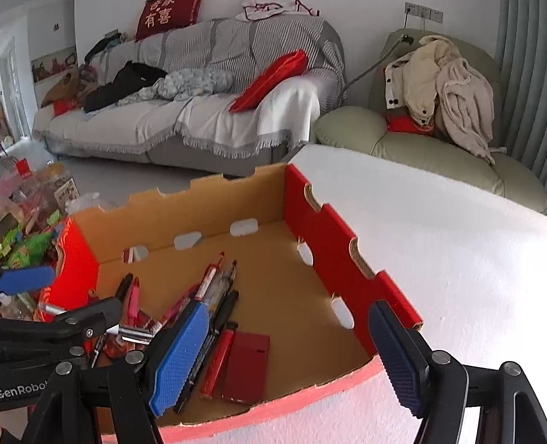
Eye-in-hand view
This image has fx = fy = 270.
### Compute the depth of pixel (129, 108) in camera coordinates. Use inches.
54.6 in.

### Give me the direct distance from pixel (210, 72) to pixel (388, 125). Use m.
1.078 m.

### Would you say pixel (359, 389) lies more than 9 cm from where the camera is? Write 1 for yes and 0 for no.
1

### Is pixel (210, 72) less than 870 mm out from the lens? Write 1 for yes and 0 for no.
0

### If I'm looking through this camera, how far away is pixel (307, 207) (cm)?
29.0 cm.

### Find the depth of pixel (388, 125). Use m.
1.112 m.

